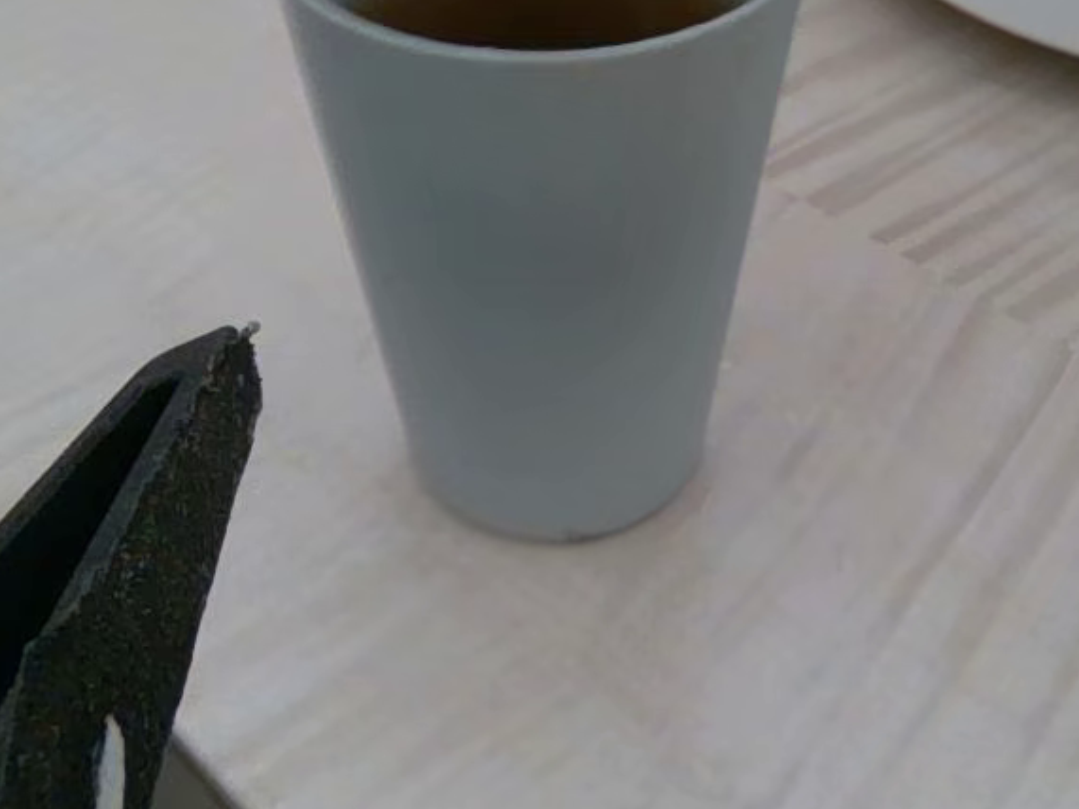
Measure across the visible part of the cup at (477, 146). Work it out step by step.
Physical size ≈ 7.0 cm
Endpoints: (311, 110), (752, 207)
Size in pixels = sqrt((752 - 311)^2 + (207 - 110)^2) = 452 px
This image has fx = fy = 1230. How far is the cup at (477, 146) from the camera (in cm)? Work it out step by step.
Depth = focal length * physical size / size in pixels = 1230 * 7.0 / 452 = 19.0 cm
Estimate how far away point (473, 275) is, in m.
0.195
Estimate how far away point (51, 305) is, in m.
0.290
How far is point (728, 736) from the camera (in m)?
0.212
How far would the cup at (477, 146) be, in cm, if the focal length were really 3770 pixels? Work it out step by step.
Depth = focal length * physical size / size in pixels = 3770 * 7.0 / 452 = 58.4 cm
